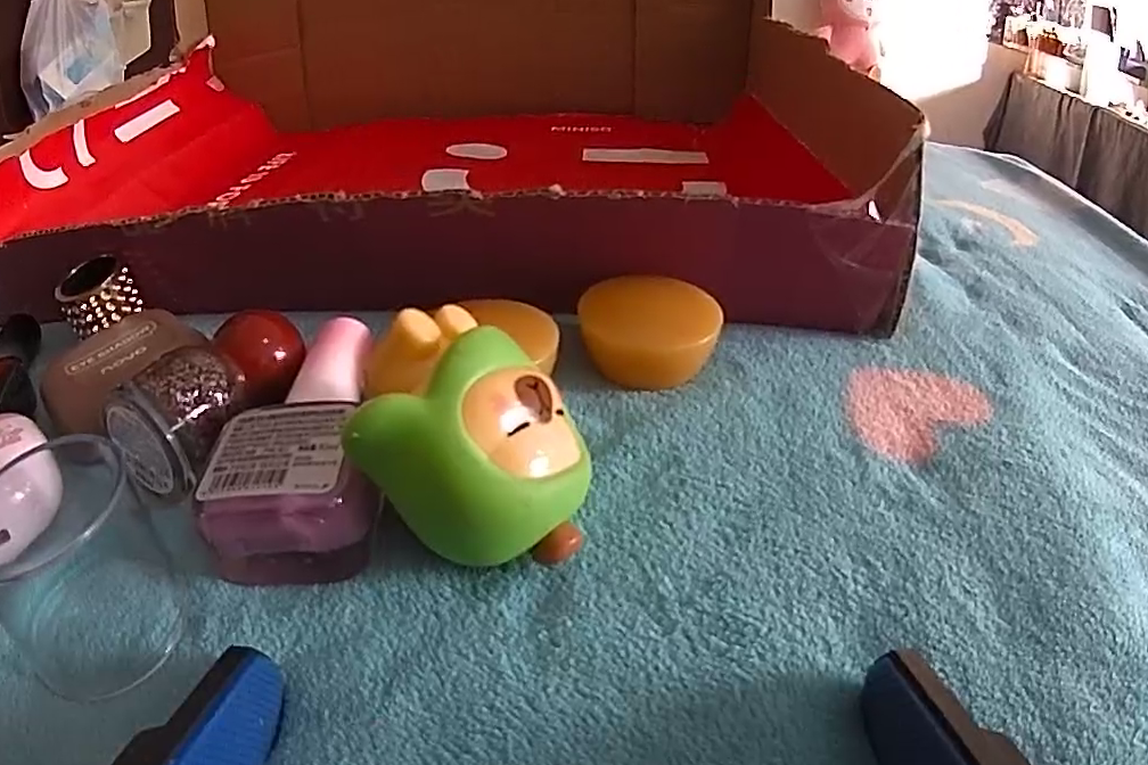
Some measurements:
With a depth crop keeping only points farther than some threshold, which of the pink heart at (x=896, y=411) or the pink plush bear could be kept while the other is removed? The pink plush bear
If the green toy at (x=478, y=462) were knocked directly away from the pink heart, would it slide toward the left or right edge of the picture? Left
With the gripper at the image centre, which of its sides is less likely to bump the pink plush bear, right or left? Left
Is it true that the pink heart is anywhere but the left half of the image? Yes
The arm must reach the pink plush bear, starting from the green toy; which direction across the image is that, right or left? Right
